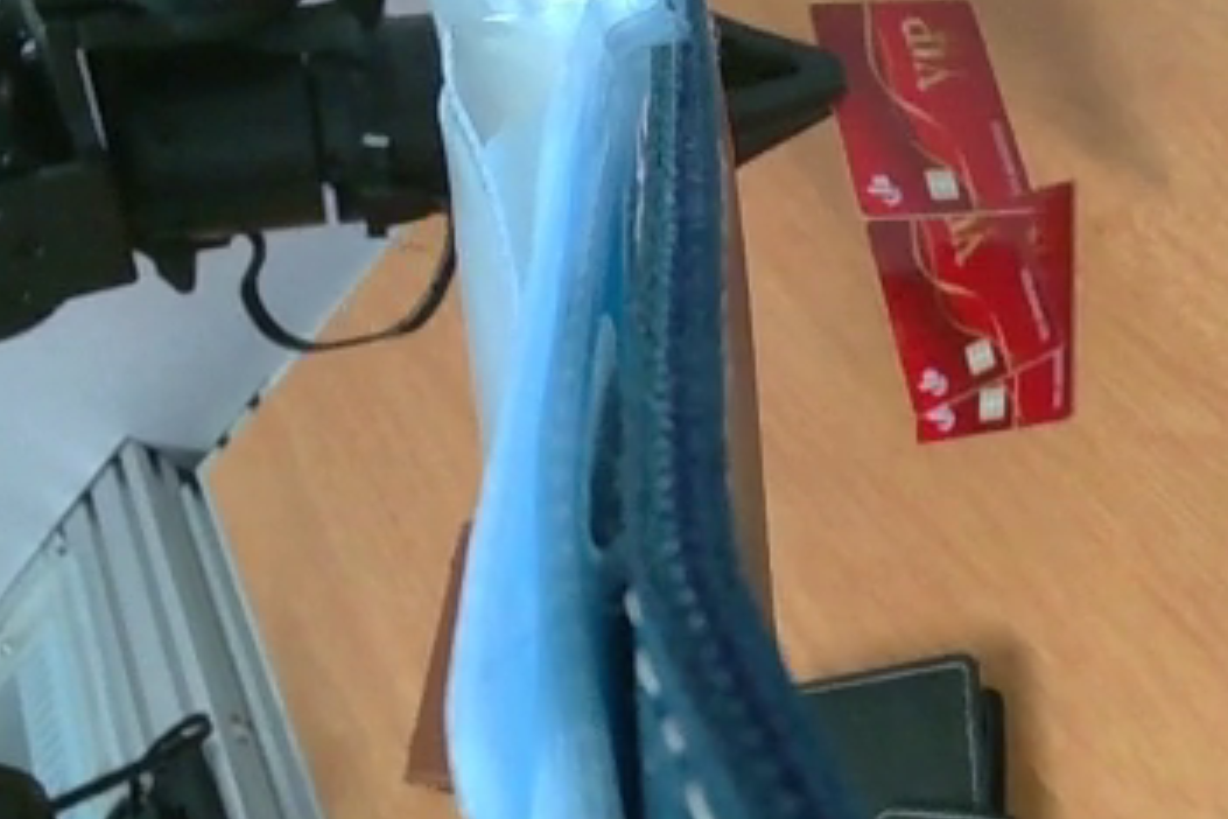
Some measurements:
- the red credit card seen at column 974, row 246 width (real): 70 millimetres
- distance the red credit card seen at column 974, row 246 to the card holder seen at column 918, row 733: 168 millimetres
- the red credit card seen at column 974, row 246 len: 138 millimetres
- foreground pick, the card holder seen at column 918, row 733 vs the red credit card seen at column 974, row 246: the card holder
